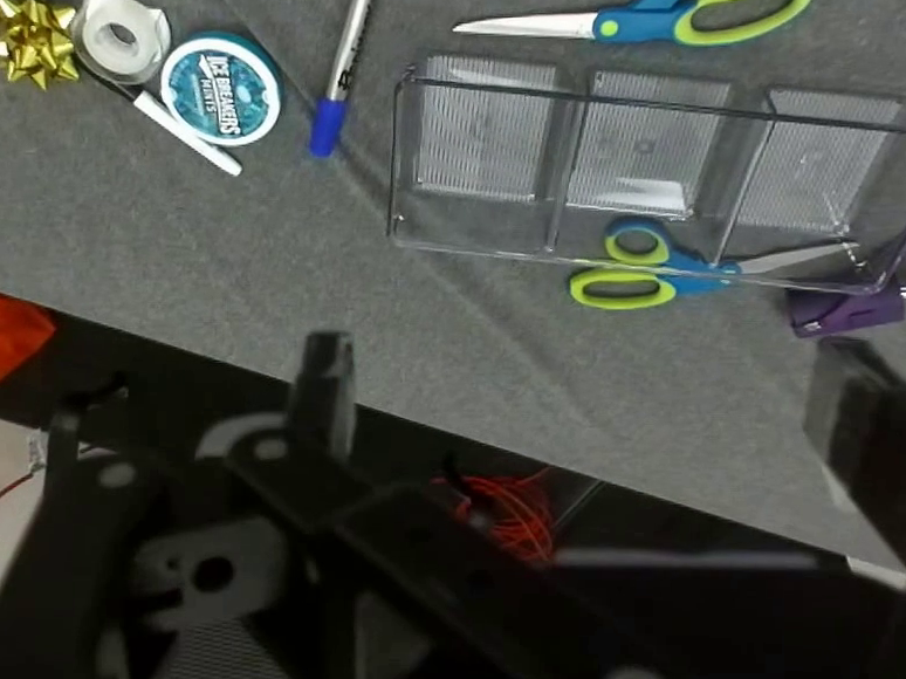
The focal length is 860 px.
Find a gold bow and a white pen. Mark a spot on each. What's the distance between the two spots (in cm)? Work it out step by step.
Gold bow: at (29, 33), depth ≈ 54.8 cm
White pen: at (187, 134), depth ≈ 60.0 cm
Difference across the image ≈ 10.2 cm
Depth difference = 60.0 - 54.8 = 5.2 cm
Total distance = sqrt(difference across the image^2 + depth difference^2) = sqrt(10.2^2 + 5.2^2) = 11.4 cm
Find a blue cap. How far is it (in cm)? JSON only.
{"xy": [328, 128], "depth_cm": 57.5}
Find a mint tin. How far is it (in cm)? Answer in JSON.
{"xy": [221, 88], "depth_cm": 56.6}
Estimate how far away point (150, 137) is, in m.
0.616
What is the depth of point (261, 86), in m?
0.563
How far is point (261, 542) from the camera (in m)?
0.111
